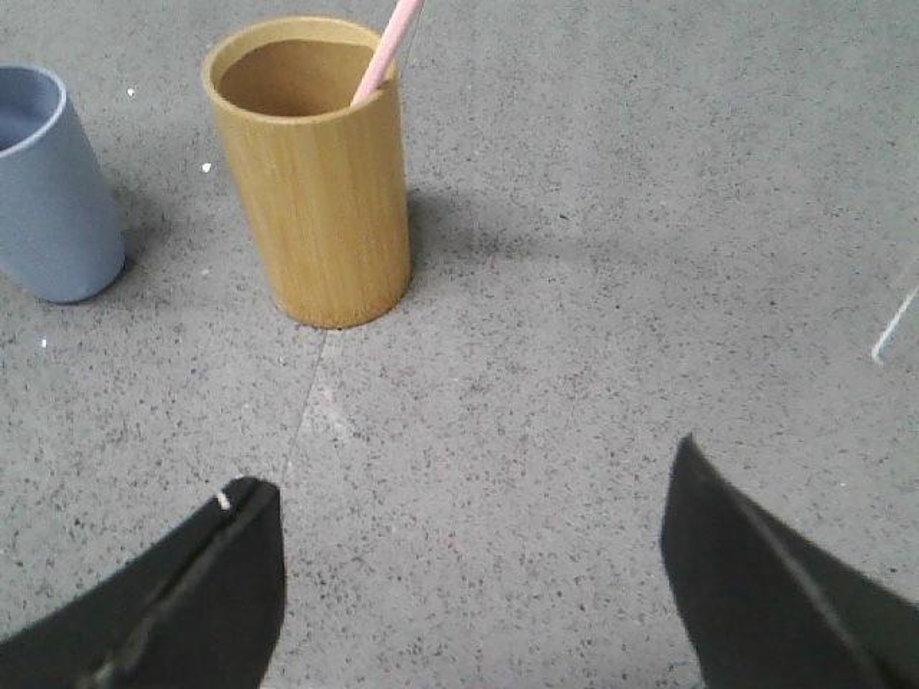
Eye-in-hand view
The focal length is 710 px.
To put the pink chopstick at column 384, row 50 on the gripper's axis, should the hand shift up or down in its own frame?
up

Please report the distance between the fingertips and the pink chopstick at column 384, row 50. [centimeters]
21.2 cm

